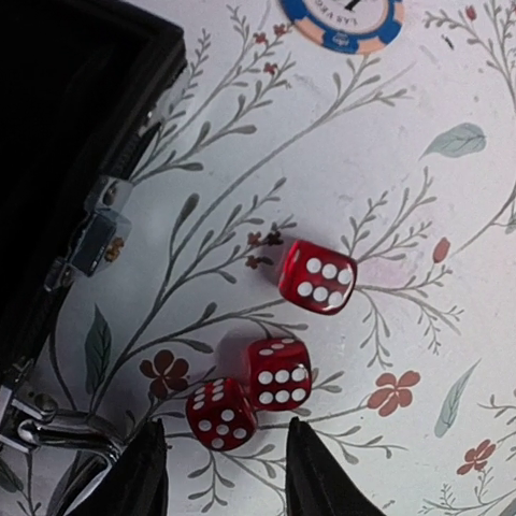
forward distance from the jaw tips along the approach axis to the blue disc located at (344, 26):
0.05 m
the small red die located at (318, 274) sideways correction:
right by 0.02 m
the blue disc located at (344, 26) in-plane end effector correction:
right by 0.03 m and up by 0.11 m
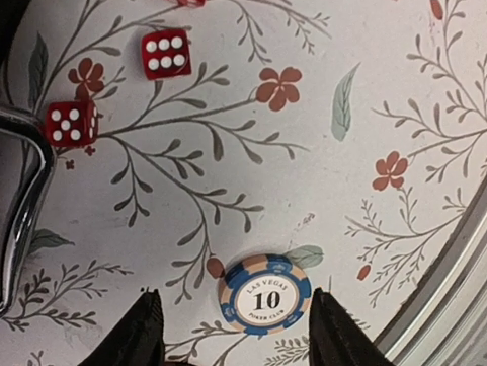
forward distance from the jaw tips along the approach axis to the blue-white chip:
0.03 m
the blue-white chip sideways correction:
right by 0.01 m
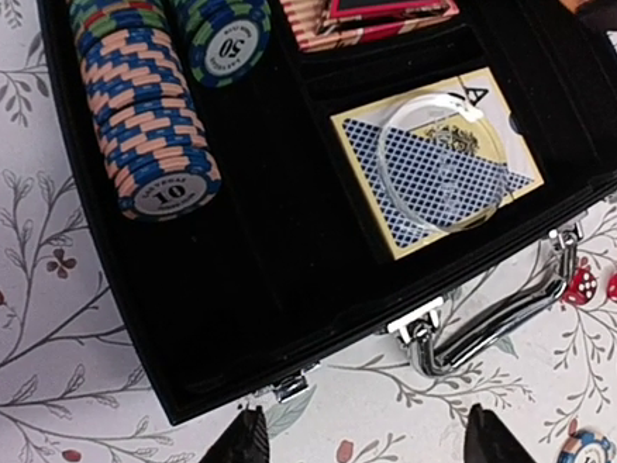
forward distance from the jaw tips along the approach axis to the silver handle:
0.12 m
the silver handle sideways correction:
right by 0.07 m
